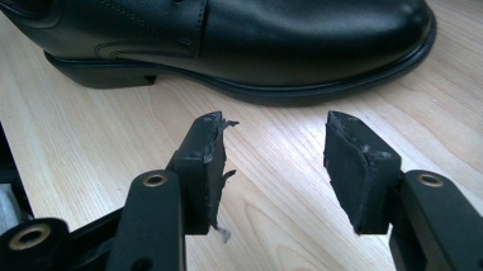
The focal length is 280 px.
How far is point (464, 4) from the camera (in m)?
0.193
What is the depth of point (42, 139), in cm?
23.0
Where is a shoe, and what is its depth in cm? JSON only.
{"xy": [282, 34], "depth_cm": 14.2}
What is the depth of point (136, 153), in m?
0.204
